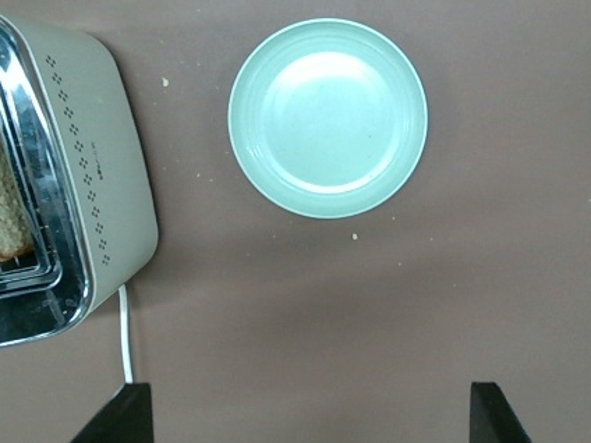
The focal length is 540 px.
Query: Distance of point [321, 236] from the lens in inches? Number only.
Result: 23.1
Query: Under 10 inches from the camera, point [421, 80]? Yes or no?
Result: No
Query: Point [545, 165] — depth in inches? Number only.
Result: 21.7
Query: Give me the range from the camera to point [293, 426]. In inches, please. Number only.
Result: 25.2
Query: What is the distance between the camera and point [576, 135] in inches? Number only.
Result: 21.3
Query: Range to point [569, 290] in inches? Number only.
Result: 22.9
